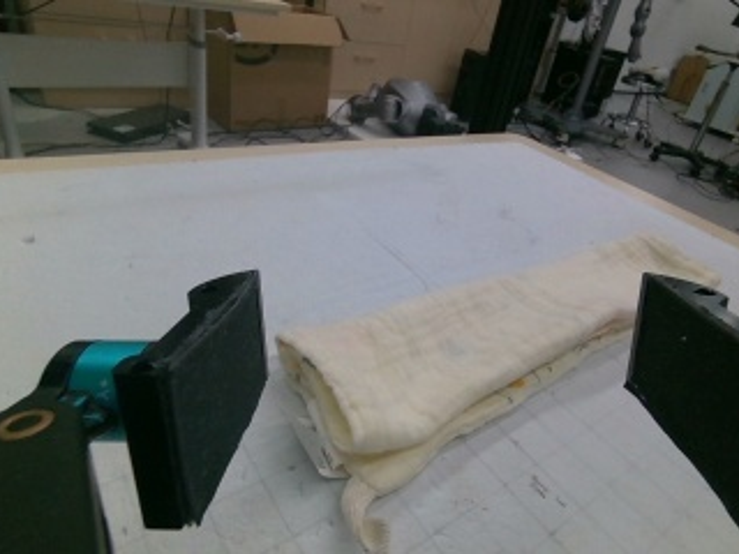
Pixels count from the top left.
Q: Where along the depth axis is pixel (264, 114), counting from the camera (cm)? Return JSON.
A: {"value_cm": 238.6}
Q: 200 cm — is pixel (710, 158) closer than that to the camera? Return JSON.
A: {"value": false}
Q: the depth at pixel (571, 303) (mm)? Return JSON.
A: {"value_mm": 273}
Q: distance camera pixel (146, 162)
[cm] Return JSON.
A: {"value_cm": 39.4}
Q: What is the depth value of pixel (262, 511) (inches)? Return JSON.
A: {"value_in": 6.8}
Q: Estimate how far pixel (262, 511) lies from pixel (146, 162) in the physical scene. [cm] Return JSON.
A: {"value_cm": 30.9}
